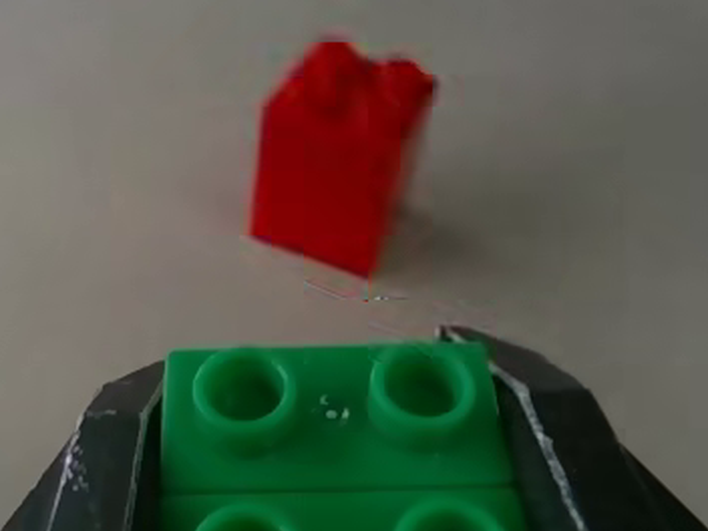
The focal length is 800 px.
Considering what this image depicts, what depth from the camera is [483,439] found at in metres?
0.076

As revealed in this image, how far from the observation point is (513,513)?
0.234 feet

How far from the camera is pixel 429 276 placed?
0.199 metres

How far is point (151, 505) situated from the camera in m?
0.067

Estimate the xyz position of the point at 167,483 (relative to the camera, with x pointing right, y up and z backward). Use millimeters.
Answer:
(-17, -20, -70)

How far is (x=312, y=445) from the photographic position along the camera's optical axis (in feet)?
0.241

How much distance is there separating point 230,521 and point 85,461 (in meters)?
0.014

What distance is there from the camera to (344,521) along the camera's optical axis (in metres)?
0.069

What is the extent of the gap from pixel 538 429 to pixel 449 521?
12mm

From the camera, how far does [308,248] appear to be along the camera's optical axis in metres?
0.196

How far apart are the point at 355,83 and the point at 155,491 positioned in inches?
5.16

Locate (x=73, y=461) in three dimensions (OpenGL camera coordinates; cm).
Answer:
(-2.5, -1.8, -6.8)

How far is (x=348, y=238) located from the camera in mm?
193

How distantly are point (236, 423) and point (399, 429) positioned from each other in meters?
0.015

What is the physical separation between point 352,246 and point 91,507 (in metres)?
0.135

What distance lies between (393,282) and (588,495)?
131 millimetres

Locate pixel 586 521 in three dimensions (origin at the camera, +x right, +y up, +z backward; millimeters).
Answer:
(18, -20, -63)

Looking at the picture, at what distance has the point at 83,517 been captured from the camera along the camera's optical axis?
62mm
